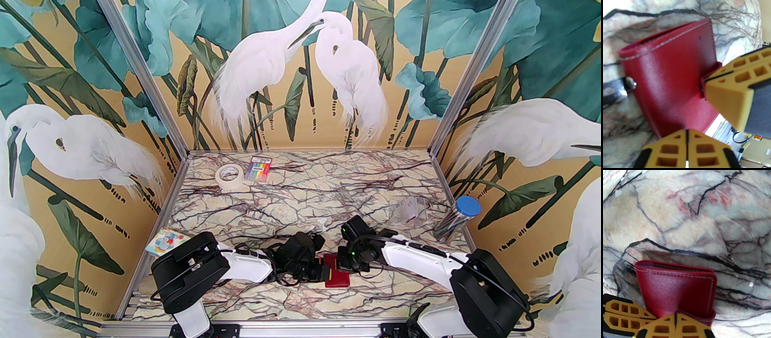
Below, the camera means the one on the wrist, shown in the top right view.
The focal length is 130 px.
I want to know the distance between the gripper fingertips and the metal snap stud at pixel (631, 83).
Roughly 0.058 m.

